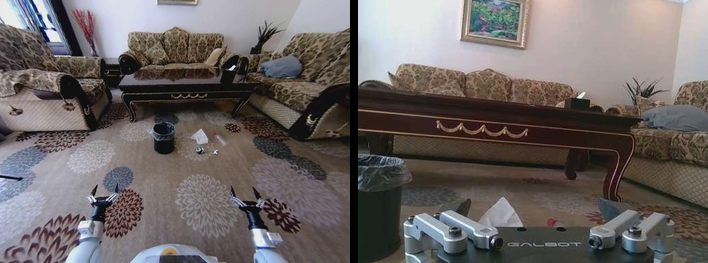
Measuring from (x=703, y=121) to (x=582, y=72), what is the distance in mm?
1865

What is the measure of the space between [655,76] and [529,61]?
181.0cm

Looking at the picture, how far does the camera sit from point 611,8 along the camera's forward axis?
369.4cm

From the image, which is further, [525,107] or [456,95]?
[456,95]

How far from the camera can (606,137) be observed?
4.857 feet

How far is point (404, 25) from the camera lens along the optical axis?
315.6 centimetres

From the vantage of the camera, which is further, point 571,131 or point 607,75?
point 607,75

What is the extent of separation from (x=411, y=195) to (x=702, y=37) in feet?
12.654

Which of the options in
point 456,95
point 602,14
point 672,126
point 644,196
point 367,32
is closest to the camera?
point 644,196

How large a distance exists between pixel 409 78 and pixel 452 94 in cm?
55.0

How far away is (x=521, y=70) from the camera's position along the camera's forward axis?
3.472 metres

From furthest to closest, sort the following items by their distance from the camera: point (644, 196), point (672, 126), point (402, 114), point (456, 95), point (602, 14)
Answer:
point (602, 14), point (456, 95), point (672, 126), point (644, 196), point (402, 114)

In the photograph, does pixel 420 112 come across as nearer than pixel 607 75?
Yes

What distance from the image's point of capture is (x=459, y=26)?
129.43 inches

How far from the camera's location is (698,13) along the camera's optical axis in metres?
3.639

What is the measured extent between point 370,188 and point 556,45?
10.600 feet

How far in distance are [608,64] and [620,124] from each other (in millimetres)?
2446

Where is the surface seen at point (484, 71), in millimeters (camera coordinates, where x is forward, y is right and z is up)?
(3201, -580, 715)

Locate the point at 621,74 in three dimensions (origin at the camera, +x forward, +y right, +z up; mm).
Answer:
(3754, 1205, 776)

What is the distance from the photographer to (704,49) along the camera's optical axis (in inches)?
136.39

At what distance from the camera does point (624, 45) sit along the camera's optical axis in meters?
3.753

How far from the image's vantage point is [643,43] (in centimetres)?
380.9

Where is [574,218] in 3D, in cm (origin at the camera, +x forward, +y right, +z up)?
(122.8, 18.8, -40.1)
